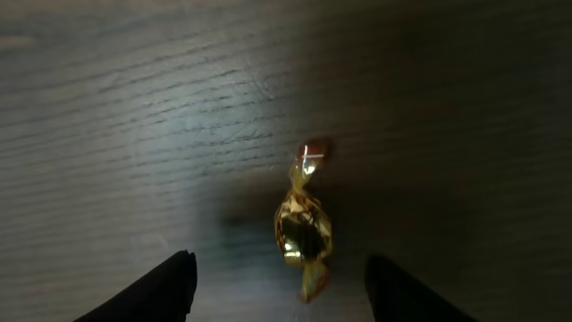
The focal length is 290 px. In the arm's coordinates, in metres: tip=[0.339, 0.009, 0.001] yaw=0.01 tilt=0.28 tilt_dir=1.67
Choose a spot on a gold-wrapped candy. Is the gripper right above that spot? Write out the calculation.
Gold-wrapped candy: at (304, 223)
Spot straight below the gripper: (285, 250)
Error right in the picture ≈ 0.006 m
Error up in the picture ≈ 0.010 m
Picture right, in the arm's axes = (cos(yaw), sin(yaw)) = (cos(0.01), sin(0.01)) = (1.000, 0.010)
Picture up, in the arm's axes = (-sin(yaw), cos(yaw)) = (-0.010, 1.000)
Move = error right * picture right + error up * picture up = 0.006 * (1.000, 0.010) + 0.010 * (-0.010, 1.000) = (0.006, 0.010) m
Goal = tip + move = (0.339, 0.009) + (0.006, 0.010) = (0.345, 0.019) m
Length of the move = sqrt(0.006^2 + 0.010^2) = 0.012 m
Lined up (within 0.02 m)? 0.012 < 0.02, so yes
